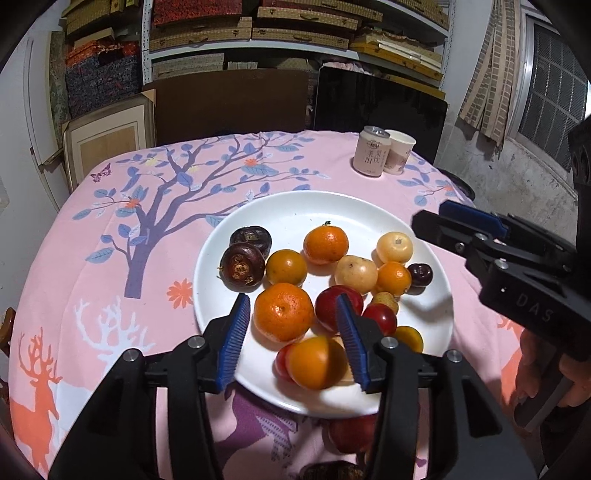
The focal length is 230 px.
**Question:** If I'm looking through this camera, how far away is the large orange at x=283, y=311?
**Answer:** roughly 15.8 centimeters

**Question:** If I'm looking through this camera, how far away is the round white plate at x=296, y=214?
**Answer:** roughly 28.6 centimeters

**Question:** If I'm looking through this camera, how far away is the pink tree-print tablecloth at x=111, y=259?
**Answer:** roughly 21.9 centimeters

